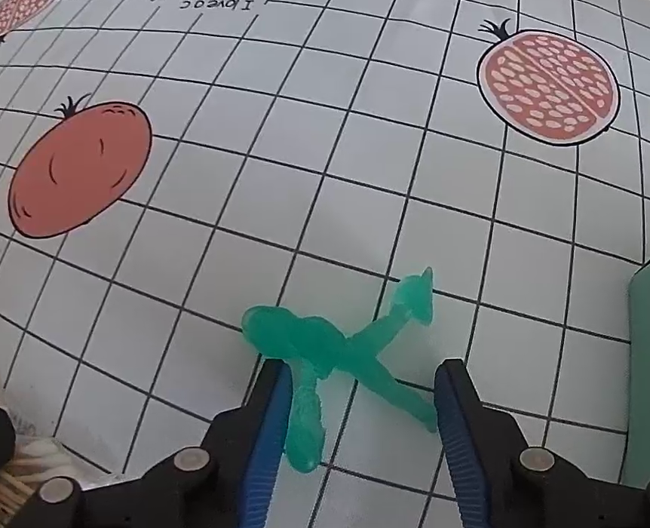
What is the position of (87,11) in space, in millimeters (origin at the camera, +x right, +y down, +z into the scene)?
(-138, -141, 210)

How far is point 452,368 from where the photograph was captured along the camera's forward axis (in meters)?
0.111

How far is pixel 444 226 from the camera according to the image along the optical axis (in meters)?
0.145

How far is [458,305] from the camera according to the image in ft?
0.444

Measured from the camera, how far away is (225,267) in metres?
0.146

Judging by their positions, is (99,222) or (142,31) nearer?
(99,222)

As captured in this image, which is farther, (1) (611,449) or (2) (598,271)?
(2) (598,271)

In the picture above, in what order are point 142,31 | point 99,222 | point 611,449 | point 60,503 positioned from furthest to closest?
point 142,31
point 99,222
point 611,449
point 60,503

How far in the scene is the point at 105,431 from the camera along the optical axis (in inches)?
5.06

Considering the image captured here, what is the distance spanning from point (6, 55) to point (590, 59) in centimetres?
31.4

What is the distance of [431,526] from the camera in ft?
0.368

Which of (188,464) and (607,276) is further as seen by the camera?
(607,276)

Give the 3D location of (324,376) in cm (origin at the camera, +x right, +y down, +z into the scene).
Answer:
(0.0, 3.2, 13.0)

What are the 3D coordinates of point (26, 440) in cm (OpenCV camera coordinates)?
(-10.4, 6.1, 12.8)

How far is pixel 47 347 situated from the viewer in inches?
5.50

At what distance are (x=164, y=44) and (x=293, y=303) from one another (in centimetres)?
14.0

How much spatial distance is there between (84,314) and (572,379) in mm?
160

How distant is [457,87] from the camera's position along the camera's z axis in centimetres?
16.6

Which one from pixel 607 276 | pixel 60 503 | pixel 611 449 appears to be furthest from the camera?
pixel 607 276

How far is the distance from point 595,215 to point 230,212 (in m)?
0.127

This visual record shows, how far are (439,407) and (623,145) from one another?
0.129m

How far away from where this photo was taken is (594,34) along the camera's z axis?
17.6cm

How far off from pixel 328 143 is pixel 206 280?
0.208ft
